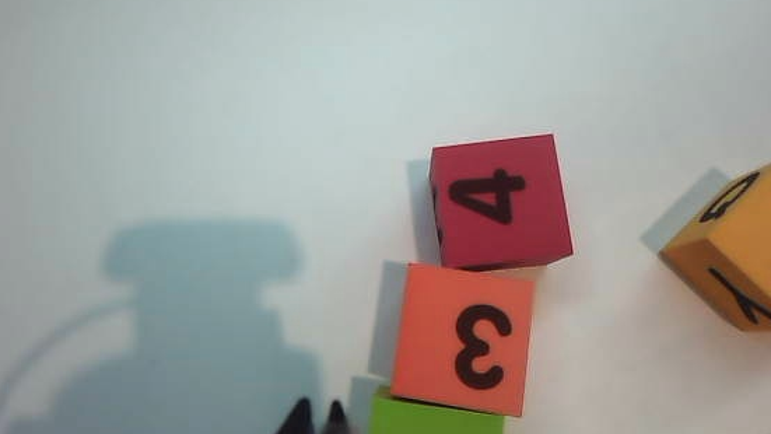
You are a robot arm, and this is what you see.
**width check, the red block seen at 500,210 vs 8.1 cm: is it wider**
nope

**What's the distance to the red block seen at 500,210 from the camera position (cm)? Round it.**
26

